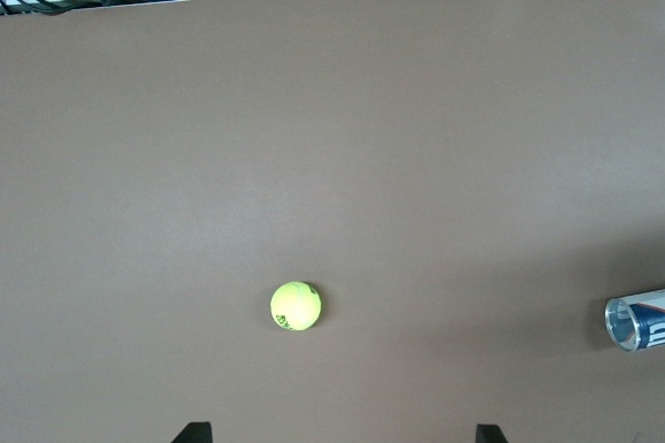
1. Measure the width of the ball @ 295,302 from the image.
6.6 cm
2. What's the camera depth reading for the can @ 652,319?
57.8 cm
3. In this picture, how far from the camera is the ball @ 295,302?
59.5 cm
